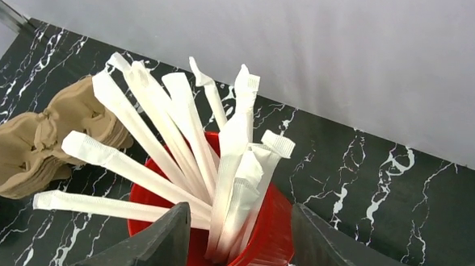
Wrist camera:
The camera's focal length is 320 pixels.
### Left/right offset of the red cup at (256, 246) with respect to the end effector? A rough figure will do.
10 mm to the right

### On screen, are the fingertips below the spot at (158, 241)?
no

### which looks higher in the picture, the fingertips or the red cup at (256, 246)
the fingertips

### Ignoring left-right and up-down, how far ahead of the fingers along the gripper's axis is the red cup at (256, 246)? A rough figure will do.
14 mm

